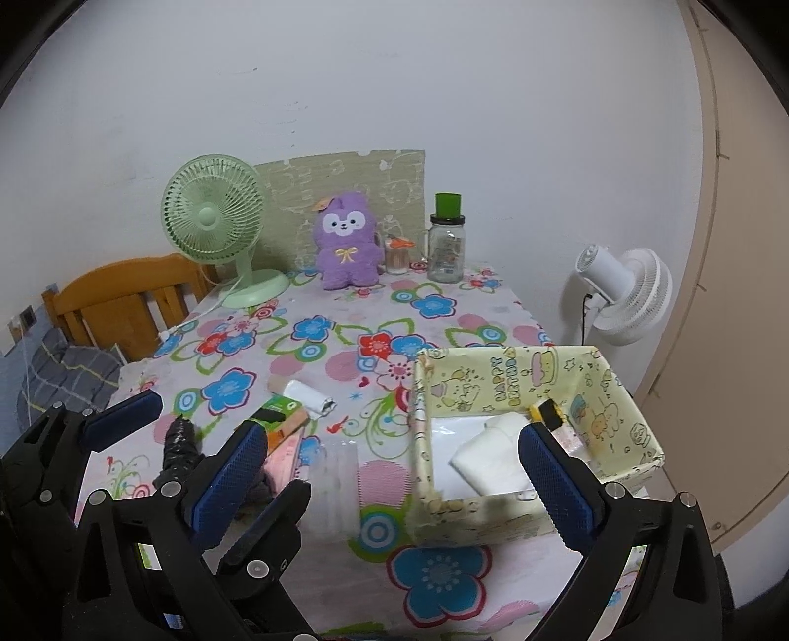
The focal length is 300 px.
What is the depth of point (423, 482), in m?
0.168
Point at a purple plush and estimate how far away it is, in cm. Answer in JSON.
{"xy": [349, 254], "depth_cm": 59.8}
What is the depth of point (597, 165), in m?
0.594
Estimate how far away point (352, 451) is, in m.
0.300
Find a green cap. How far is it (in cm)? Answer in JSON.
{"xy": [448, 203], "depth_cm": 55.2}
